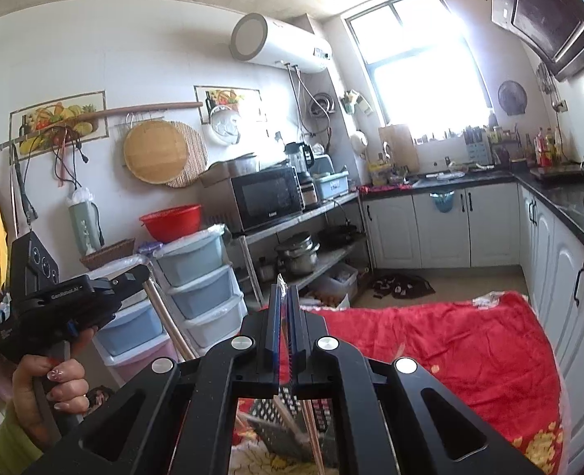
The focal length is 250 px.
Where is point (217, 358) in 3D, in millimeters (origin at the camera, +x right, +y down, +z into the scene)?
(-23, 39, 71)

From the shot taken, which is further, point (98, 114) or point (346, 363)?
point (98, 114)

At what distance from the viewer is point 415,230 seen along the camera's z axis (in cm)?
176.7

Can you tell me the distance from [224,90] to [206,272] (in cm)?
128.5

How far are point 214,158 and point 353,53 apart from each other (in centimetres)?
190.0

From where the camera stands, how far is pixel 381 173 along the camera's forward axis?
87.27 inches

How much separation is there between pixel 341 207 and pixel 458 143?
1240 mm

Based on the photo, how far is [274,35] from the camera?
1.348 m

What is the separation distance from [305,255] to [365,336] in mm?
924

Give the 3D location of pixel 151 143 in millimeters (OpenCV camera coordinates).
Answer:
(-743, -495, 1131)

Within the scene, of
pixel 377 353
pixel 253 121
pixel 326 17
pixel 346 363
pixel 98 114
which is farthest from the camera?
pixel 326 17

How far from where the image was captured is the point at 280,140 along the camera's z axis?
1888mm

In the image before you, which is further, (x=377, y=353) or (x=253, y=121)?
(x=253, y=121)

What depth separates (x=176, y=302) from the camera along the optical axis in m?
0.973

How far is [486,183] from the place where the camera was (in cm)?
129.8

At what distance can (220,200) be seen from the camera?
1219mm

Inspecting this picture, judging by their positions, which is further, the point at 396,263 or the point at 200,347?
the point at 396,263

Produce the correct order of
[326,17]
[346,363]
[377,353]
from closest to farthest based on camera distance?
[346,363]
[377,353]
[326,17]

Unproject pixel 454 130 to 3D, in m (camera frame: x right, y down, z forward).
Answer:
(1.482, -0.952, 1.793)

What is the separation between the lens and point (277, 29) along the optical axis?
4.415ft

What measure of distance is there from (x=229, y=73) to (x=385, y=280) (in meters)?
2.039

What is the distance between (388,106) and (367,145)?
0.485m

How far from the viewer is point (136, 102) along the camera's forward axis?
1.078 meters
